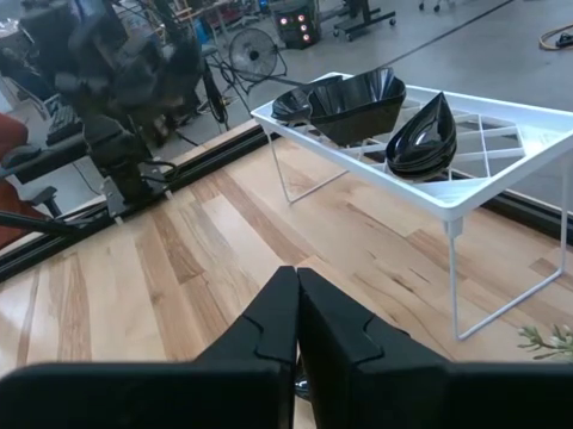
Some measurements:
depth of the spot at column 94, row 17
Measure in millimetres.

425

Guess how far the spot at column 343, row 278 is from the lens. Measure in millimetres.

429

depth check: the spot at column 487, row 31 vs the spot at column 94, row 348, which is farther

spot at column 487, row 31

Tell me the distance between the camera and the spot at column 503, row 81. Measure in millimetres.

2763

Looking at this photo, would you say the spot at column 429, row 191 is nearer to the camera than the spot at column 190, row 314?

yes

Find the real distance, not the image one, between the spot at column 190, row 314 and the spot at column 343, row 278. Measure in millimetres.

183

I'd like to know the distance between the spot at column 503, row 81 and the spot at column 94, row 17. Measure in millimetres.

2974

